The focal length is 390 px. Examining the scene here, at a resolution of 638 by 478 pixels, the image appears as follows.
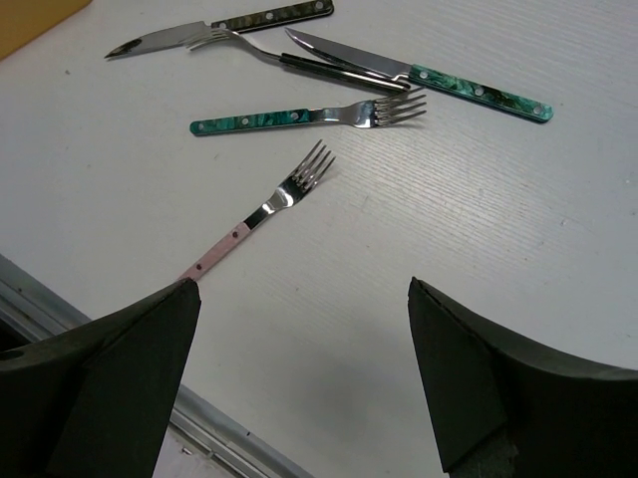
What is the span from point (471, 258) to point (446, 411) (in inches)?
8.84

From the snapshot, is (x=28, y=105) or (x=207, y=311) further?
(x=28, y=105)

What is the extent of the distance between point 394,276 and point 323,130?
140mm

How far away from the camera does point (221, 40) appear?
0.37 meters

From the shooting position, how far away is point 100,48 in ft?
1.31

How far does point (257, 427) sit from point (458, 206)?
258 mm

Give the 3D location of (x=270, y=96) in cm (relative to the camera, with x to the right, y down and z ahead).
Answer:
(-4.4, -13.6, 35.4)

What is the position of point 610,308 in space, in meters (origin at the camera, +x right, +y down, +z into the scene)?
(0.217, 0.047, 0.288)

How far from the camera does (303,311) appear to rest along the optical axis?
34.1 cm

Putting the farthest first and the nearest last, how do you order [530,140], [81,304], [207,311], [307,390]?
[81,304]
[207,311]
[307,390]
[530,140]

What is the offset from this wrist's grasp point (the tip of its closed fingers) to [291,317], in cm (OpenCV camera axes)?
(-1.8, 4.7, 19.4)

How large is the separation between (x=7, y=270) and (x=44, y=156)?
13.2 centimetres

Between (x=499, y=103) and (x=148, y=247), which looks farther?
(x=148, y=247)

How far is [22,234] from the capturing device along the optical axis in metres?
0.41

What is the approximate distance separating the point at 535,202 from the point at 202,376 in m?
0.32

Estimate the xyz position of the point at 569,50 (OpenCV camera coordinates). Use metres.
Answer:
(0.194, -0.151, 0.299)

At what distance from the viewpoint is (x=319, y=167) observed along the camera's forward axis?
341 millimetres

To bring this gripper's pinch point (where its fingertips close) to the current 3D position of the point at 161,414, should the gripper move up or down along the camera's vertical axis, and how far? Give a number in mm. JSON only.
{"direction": "down", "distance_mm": 34}

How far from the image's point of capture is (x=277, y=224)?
349 mm

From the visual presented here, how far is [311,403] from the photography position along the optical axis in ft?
1.10

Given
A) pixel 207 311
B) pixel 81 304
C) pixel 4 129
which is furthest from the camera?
pixel 4 129

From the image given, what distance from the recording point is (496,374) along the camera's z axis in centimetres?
7.7

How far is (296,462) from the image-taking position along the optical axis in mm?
338

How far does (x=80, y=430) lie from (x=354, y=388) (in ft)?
0.91

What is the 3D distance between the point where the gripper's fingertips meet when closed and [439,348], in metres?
0.06

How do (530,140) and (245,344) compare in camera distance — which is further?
(245,344)

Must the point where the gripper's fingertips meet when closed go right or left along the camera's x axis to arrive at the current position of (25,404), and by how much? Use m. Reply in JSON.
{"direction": "left", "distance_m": 0.040}
